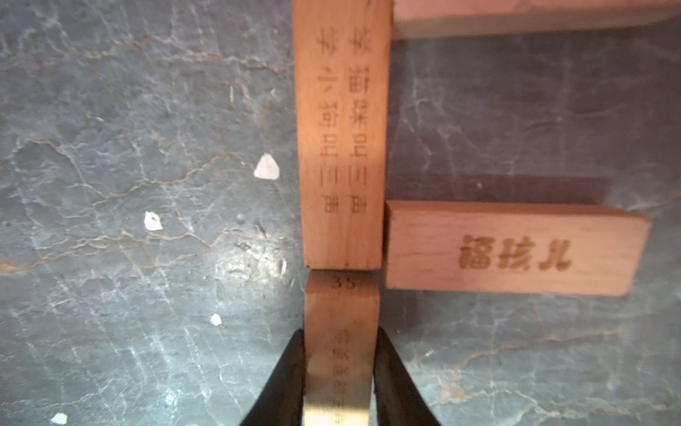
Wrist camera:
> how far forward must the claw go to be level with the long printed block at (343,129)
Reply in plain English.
The forward offset of the long printed block at (343,129) from the gripper's fingertips along the approach axis is 0.6 cm.
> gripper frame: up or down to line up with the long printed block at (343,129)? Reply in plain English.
In the tool frame, pointing straight at the long printed block at (343,129) requires the gripper to move up.
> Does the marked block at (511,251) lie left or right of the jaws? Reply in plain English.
The marked block at (511,251) is positioned to the gripper's right.
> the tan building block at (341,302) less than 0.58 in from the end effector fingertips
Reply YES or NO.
NO
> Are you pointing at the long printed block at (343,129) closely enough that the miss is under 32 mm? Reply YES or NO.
NO
